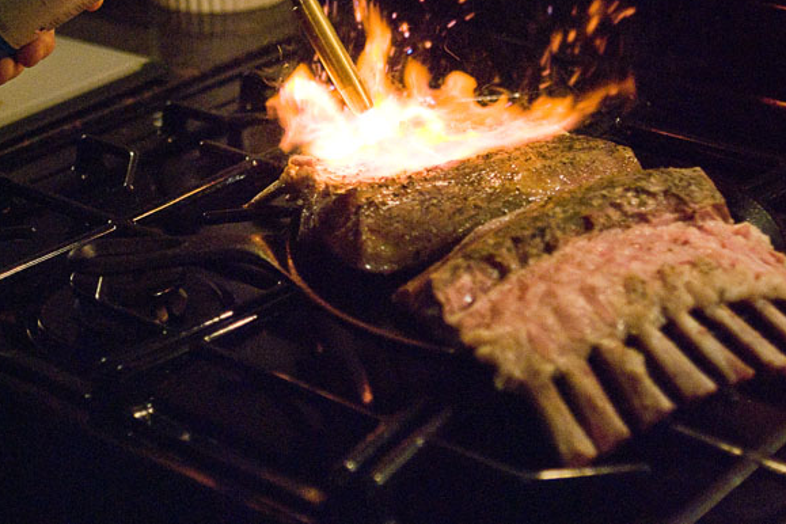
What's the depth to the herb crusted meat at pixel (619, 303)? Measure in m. 0.635
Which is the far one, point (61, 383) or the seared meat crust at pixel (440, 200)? seared meat crust at pixel (440, 200)
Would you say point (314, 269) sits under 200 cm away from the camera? yes
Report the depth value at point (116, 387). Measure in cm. 62.1
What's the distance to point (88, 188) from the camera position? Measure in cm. 81.2
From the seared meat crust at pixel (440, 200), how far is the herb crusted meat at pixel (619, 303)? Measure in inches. 5.2
